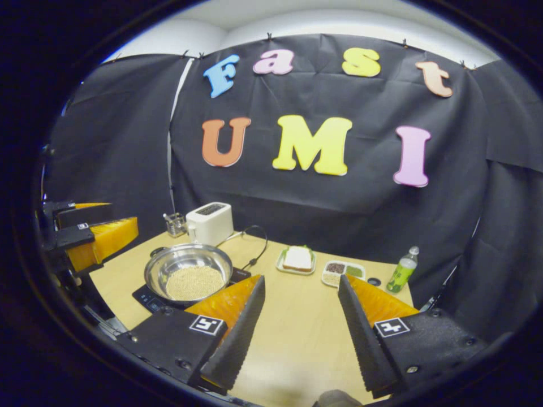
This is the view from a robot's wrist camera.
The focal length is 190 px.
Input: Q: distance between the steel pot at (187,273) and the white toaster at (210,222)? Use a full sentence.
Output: distance from the steel pot at (187,273) to the white toaster at (210,222) is roughly 11.2 inches
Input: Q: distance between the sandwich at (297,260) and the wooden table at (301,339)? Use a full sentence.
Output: distance from the sandwich at (297,260) to the wooden table at (301,339) is roughly 13.8 inches
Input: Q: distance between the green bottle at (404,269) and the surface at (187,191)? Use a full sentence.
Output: distance from the green bottle at (404,269) to the surface at (187,191) is roughly 48.1 inches
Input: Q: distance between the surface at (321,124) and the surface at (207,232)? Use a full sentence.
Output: distance from the surface at (321,124) to the surface at (207,232) is roughly 29.7 inches
